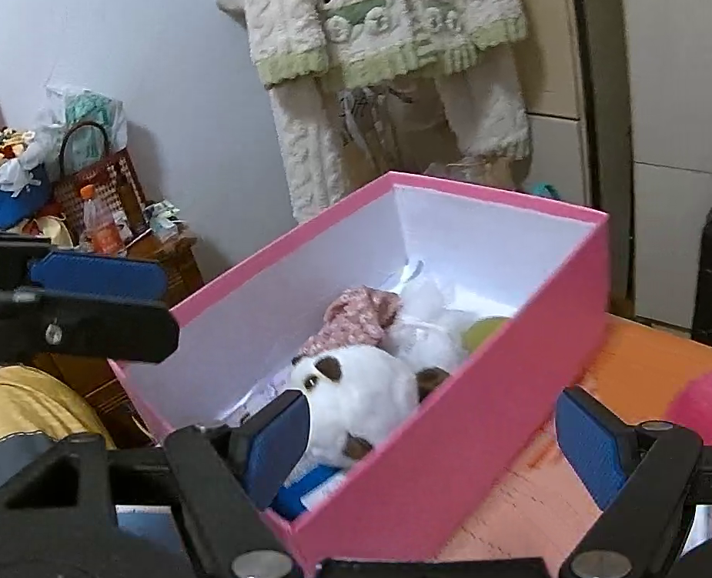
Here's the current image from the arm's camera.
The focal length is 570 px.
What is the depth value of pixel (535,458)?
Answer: About 33.8 centimeters.
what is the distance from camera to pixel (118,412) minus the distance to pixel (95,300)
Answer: About 99.8 centimeters.
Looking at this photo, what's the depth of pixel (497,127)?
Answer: About 122.4 centimeters.
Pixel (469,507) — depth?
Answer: About 31.2 centimeters.
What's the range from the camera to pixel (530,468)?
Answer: About 33.2 centimeters.
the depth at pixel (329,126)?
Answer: About 105.4 centimeters.
